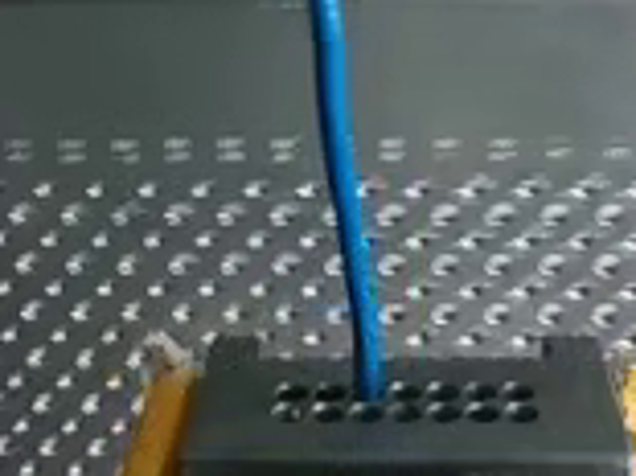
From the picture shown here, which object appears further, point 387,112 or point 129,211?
point 129,211

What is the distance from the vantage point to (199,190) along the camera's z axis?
1.521 ft

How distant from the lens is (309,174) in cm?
45.4

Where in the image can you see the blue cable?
[326,63]

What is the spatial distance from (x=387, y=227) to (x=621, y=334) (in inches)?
3.83

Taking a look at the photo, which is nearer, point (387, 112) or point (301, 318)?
point (387, 112)

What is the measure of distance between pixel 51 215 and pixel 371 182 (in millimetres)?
123

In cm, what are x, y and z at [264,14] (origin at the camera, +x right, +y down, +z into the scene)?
(-1.9, -7.9, 43.6)

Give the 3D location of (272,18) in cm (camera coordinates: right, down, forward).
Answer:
(-1.6, -7.7, 43.6)

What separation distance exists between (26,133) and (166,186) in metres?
0.055

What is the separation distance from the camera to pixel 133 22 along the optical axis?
443mm

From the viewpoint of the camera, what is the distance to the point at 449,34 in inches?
16.89

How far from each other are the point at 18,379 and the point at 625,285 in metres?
0.241

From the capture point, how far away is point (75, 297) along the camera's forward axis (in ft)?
1.588

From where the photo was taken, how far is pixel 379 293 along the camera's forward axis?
480mm

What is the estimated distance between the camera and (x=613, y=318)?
459mm

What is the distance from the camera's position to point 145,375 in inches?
19.39
